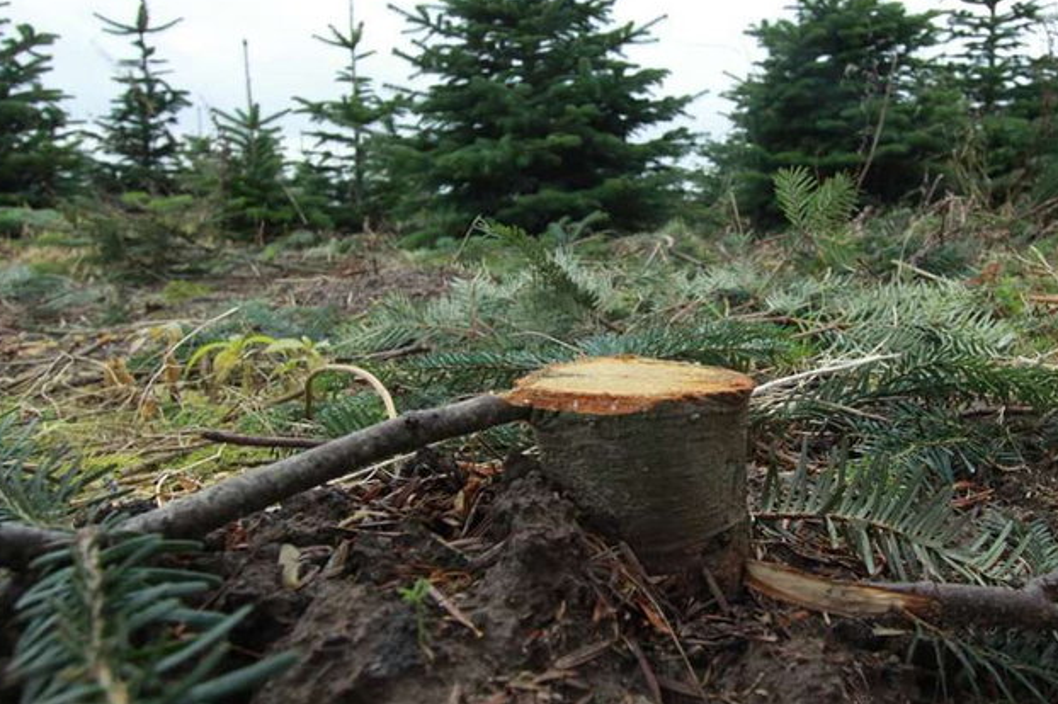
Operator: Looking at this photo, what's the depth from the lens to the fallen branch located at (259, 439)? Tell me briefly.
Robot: 63.0 cm from the camera.
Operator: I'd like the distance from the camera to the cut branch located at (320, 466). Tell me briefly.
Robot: The depth is 49.7 cm.
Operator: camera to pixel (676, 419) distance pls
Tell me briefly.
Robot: Looks like 53.0 cm.
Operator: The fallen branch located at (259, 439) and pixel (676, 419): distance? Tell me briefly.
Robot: Close to 29.0 cm.
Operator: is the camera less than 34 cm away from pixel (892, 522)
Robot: No.
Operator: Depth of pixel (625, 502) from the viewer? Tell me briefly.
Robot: It's 54.1 cm away.
